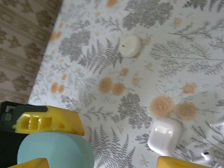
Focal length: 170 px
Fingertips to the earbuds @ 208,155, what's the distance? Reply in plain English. About 197 millimetres from the earbuds @ 208,155.
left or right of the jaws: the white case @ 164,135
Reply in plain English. Right for the white case @ 164,135.
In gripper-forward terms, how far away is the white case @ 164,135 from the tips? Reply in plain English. About 142 millimetres along the axis.
